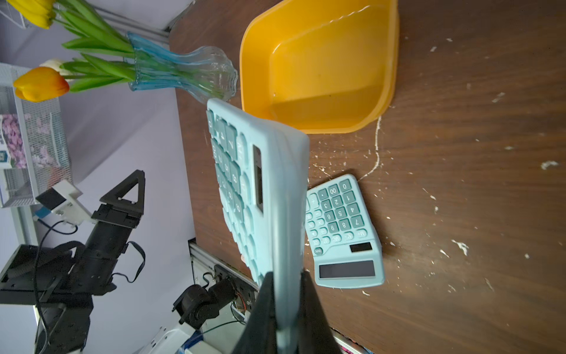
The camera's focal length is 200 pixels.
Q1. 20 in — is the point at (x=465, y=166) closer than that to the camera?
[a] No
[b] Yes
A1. [b]

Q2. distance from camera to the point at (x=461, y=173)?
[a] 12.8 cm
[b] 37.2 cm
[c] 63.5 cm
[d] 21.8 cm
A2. [d]

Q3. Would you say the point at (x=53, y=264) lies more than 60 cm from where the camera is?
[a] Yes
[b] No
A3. [b]

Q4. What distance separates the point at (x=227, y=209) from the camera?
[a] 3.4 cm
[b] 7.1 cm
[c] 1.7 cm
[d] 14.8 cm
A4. [d]

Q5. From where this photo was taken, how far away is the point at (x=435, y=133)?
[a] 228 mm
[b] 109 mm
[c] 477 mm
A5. [a]

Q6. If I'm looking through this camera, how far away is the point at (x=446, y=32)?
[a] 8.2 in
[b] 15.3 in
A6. [a]

